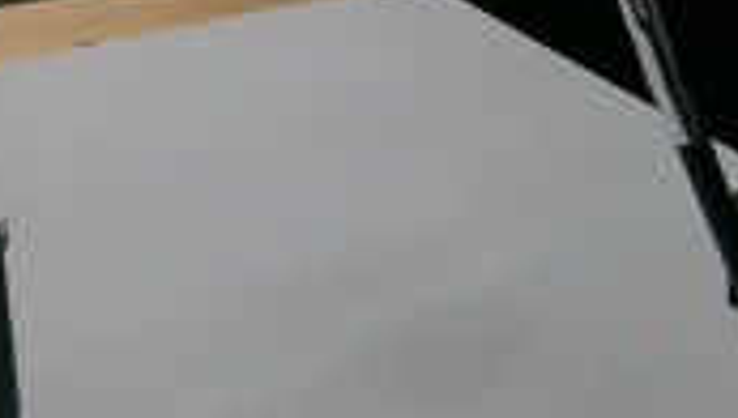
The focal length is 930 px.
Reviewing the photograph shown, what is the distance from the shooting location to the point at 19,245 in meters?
0.346

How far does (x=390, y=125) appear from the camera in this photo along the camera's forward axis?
19.13 inches

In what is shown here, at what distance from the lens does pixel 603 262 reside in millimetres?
425

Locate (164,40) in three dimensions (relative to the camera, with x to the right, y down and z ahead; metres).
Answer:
(-0.114, -0.094, 0.508)

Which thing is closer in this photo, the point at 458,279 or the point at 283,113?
the point at 458,279

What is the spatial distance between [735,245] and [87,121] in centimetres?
32.0

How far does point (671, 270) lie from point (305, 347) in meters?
0.187

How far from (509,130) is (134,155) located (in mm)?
207

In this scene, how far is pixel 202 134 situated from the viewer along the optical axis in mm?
439

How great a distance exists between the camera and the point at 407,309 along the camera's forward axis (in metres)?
0.367

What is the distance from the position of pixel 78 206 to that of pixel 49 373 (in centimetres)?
9.4

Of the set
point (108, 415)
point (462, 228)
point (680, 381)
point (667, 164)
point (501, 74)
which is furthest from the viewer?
point (501, 74)

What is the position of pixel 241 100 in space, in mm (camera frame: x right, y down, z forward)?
(-66, -56, 474)

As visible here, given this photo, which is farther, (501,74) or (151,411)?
(501,74)

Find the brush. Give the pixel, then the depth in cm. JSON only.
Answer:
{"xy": [671, 100], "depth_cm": 16.7}

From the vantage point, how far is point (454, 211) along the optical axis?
43.3cm

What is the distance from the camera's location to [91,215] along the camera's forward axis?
370mm

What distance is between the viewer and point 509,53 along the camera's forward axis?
0.593 m
